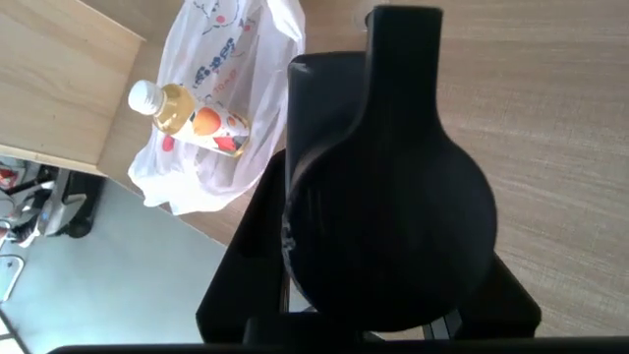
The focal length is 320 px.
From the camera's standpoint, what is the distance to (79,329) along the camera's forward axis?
1.801m

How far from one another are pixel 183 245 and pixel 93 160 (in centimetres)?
92.0

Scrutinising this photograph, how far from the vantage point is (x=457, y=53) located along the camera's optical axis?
0.384 meters

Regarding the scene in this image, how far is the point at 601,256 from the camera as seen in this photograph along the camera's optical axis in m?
0.279

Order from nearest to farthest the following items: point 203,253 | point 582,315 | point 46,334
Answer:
point 582,315
point 203,253
point 46,334

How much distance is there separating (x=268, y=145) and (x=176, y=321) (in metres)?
1.368

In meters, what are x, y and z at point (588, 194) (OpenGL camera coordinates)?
(0.252, -0.018, -0.294)

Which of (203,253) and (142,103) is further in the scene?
(203,253)

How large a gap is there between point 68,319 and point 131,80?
6.158 feet

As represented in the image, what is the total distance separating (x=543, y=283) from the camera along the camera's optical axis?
0.294 meters

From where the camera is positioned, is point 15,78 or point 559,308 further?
point 15,78

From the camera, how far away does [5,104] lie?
602 millimetres

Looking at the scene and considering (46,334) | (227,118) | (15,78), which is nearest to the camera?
(227,118)

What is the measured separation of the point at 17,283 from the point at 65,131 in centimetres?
244.3

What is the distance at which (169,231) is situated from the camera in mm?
1650

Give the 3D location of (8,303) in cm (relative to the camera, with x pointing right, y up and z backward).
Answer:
(-220.7, -92.3, -228.6)

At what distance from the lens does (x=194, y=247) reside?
1.537 meters

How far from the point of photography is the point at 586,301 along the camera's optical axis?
0.277 m

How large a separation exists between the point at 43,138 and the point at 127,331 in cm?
134.0

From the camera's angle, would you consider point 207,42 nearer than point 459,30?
No

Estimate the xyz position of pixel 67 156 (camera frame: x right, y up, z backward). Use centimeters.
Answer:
(-54.9, 4.1, -70.4)

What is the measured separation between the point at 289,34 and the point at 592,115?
36.6 cm

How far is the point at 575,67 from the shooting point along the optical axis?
12.67 inches
